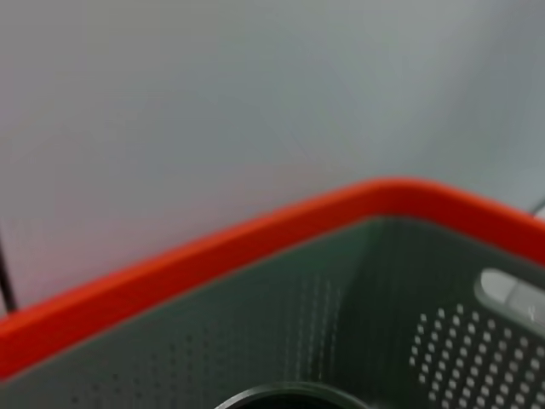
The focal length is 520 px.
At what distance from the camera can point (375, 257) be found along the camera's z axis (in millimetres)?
346

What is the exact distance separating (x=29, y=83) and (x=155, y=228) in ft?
0.327

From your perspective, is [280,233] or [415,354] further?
[415,354]

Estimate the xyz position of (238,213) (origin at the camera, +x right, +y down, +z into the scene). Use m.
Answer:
(-0.017, 0.003, 0.314)

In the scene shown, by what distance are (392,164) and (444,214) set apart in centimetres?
10.5

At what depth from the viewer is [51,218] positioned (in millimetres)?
235

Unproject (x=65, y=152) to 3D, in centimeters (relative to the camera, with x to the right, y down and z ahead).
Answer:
(-8.7, -2.4, 22.6)

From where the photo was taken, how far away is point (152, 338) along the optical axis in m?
0.254

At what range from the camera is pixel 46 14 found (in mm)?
197

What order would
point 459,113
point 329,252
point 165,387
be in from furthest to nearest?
point 459,113
point 329,252
point 165,387

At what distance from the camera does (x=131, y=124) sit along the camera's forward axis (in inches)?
9.47

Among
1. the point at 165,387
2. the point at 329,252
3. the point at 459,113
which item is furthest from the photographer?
the point at 459,113

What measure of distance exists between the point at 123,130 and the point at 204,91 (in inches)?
1.83

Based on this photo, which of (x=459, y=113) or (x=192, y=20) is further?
(x=459, y=113)

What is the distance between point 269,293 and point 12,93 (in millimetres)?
168

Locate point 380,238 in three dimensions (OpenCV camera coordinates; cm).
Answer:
(7.4, 2.0, 33.8)

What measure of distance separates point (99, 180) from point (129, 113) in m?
0.034

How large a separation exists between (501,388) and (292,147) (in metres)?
0.197

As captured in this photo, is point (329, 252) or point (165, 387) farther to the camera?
point (329, 252)

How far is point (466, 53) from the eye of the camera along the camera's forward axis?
41.0 centimetres

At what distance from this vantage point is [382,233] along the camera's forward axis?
13.25 inches

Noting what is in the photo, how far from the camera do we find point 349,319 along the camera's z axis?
371 millimetres

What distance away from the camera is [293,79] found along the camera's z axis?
0.974ft
